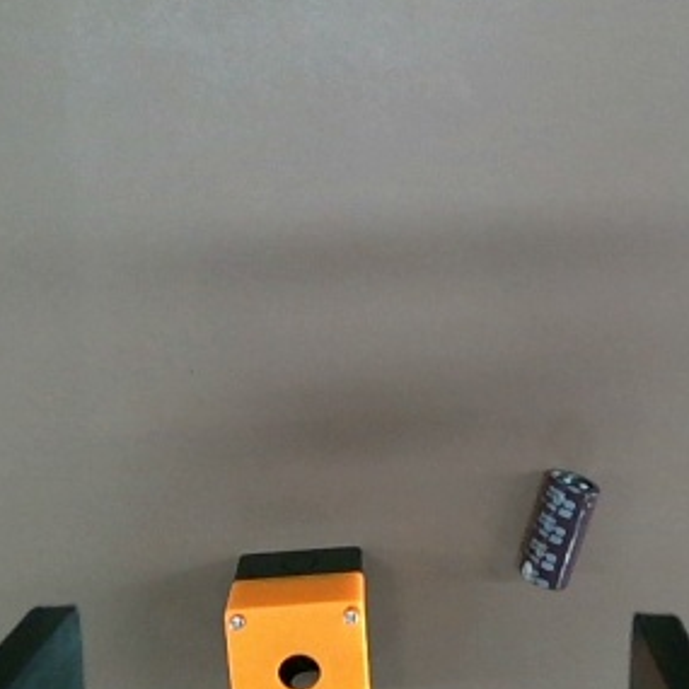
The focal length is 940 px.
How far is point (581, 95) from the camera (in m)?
0.501
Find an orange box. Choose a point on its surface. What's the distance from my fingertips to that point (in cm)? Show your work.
Where the fingertips would meet: at (365, 636), depth ≈ 16.4 cm
Orange box: at (293, 624), depth ≈ 48.6 cm
Ahead = object depth - fingertip depth = 48.6 - 16.4 = 32.2 cm
Right of the fingertips ≈ -5.8 cm
Down from the fingertips ≈ 11.1 cm
Straight-line distance = √(ahead² + right² + down²) = √(32.2² + (-5.8)² + 11.1²) = 34.5 cm
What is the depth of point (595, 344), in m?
0.531
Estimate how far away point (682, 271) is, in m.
0.526
